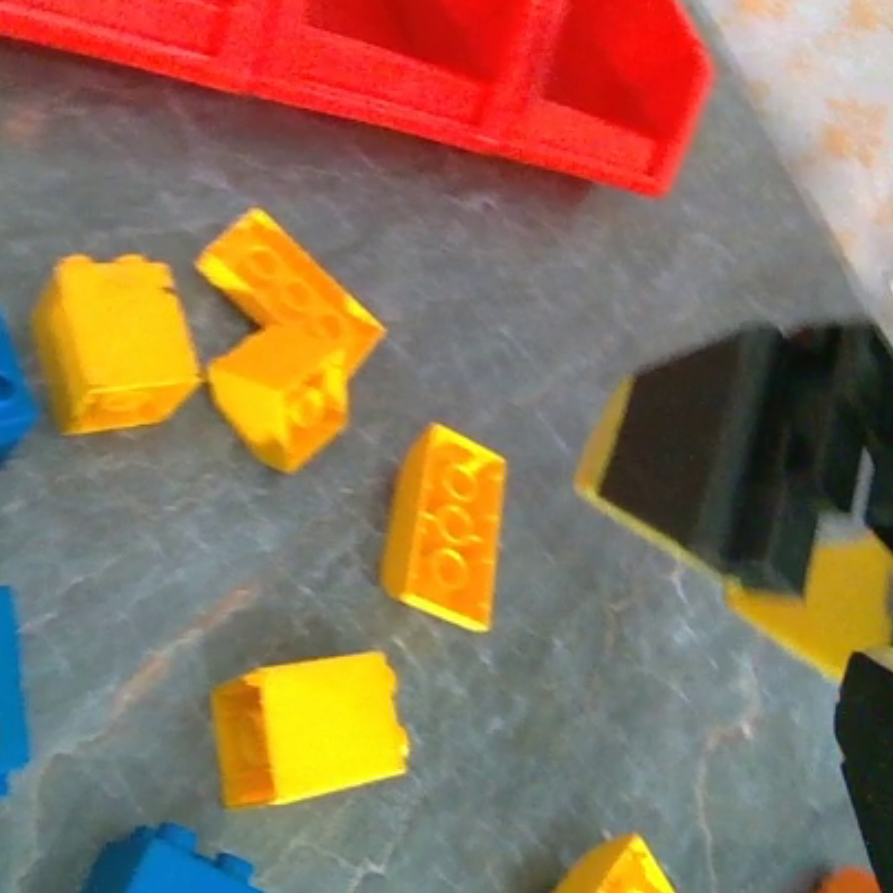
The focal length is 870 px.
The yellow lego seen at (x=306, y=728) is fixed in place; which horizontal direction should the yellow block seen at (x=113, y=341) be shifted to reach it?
Right.
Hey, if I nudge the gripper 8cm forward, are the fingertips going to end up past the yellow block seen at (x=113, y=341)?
No.
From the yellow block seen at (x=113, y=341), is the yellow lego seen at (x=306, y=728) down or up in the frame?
Down.
